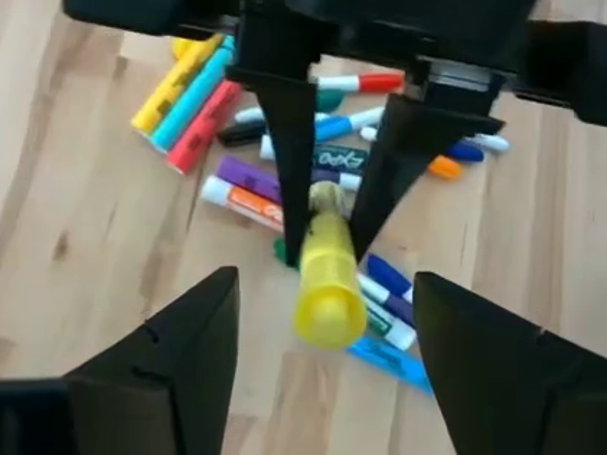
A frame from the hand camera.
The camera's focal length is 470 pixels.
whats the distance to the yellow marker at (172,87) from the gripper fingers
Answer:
0.277 meters
